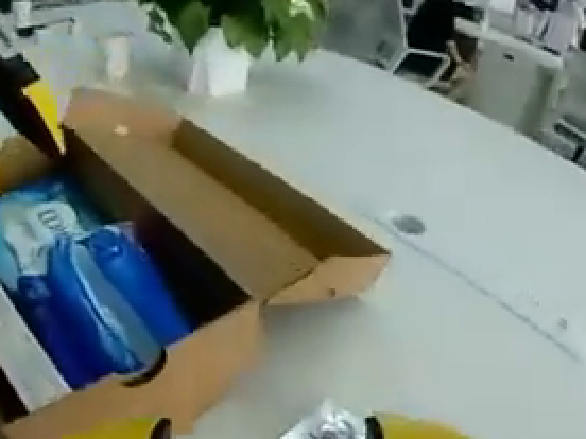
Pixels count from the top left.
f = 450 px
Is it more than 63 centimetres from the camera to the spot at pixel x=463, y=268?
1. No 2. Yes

1

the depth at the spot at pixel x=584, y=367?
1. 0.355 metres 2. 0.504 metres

1

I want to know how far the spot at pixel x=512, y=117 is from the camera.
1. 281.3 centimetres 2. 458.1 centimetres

1

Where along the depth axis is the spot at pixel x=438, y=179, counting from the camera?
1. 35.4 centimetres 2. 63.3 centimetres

2

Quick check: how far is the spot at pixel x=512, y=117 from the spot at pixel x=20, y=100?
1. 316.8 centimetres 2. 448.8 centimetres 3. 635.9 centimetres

1

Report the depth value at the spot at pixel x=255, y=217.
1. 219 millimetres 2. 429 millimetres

2

